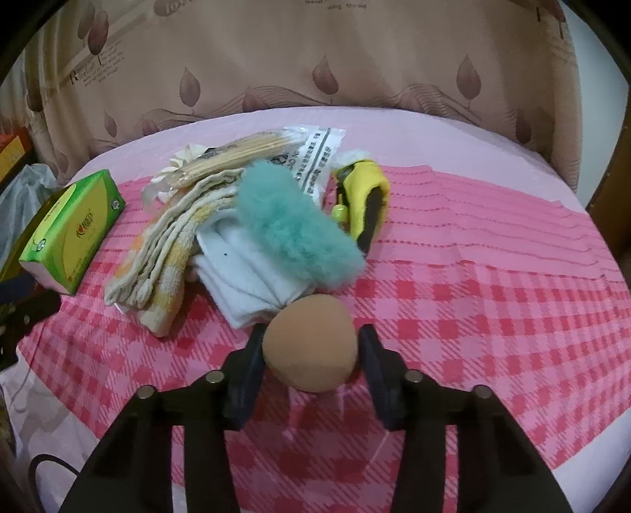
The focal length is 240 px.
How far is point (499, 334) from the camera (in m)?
0.118
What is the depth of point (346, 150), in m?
0.257
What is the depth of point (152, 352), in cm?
12.2
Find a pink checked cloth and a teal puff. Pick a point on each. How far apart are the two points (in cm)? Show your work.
Pink checked cloth: pixel (500, 287), depth ≈ 13.8 cm
Teal puff: pixel (281, 218), depth ≈ 10.1 cm
Offset in the image plane ≈ 15.3 cm
Depth offset = 13.8 - 10.1 = 3.7 cm
Distance = √(offset in the image plane² + depth offset²) = √(15.3² + 3.7²) = 15.7 cm
